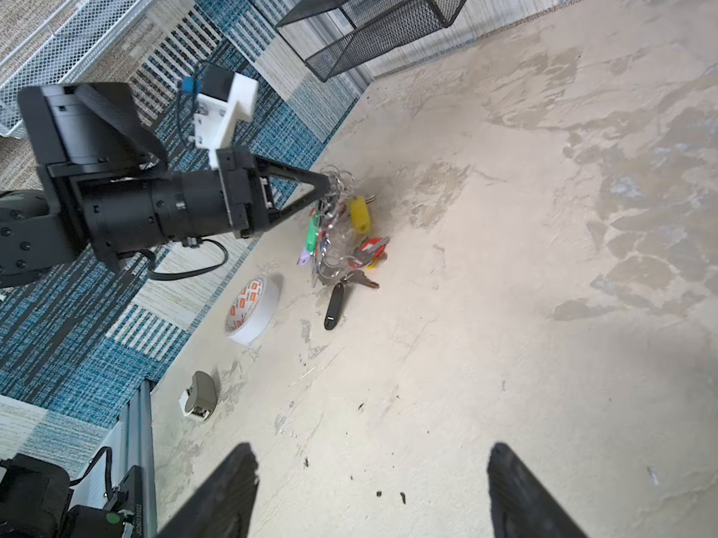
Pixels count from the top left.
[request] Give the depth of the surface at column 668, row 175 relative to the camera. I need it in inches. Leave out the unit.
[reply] 8.4
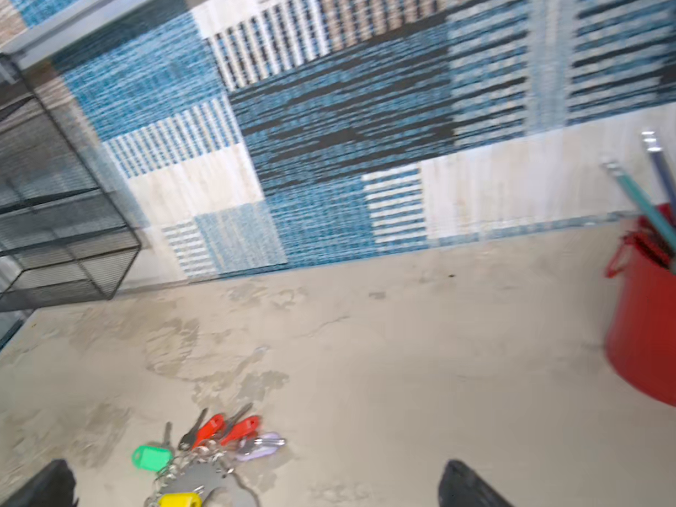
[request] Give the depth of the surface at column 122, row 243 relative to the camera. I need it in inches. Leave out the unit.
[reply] 23.6
